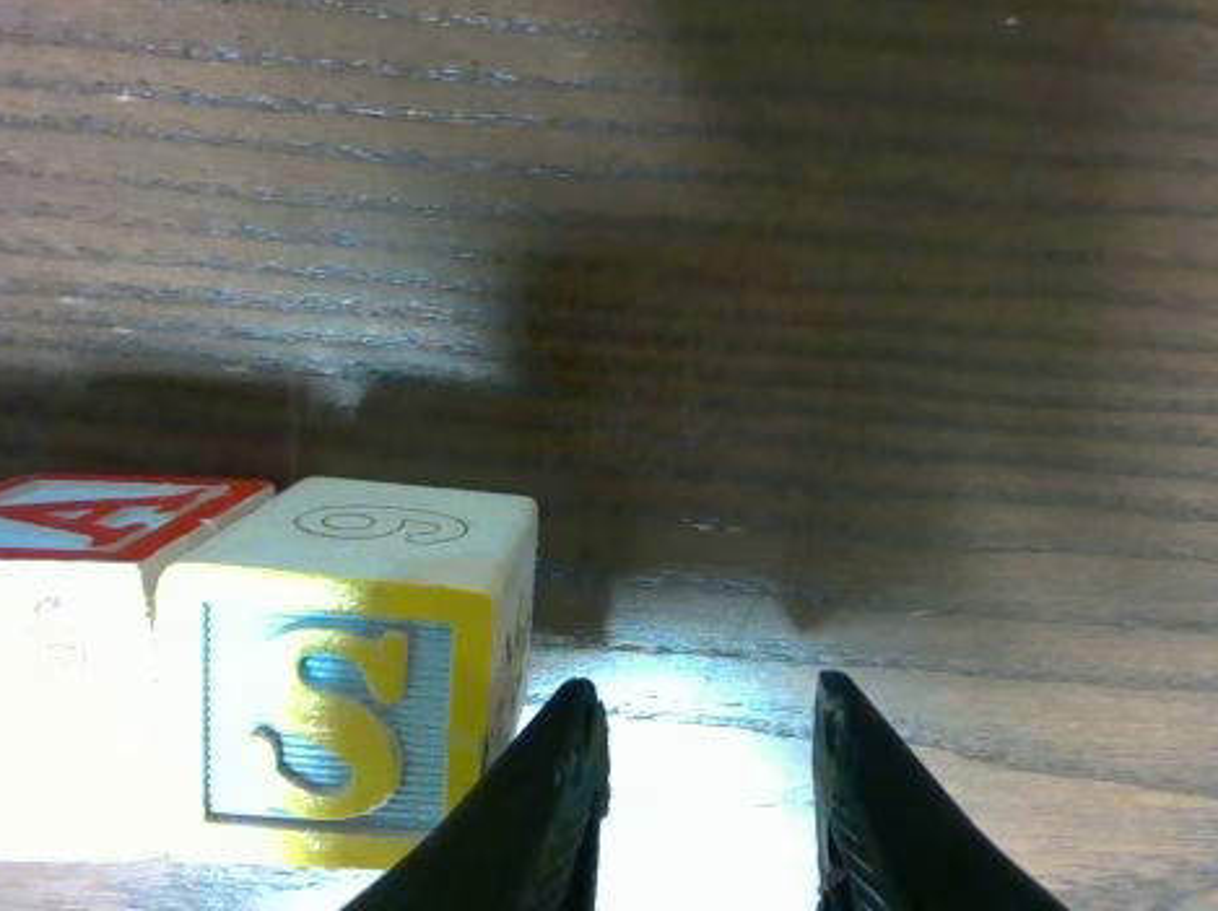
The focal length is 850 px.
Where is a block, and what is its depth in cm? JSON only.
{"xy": [14, 572], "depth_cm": 7.4}
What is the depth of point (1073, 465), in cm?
10.6
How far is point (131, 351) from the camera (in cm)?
9.8
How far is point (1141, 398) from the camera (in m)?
0.105
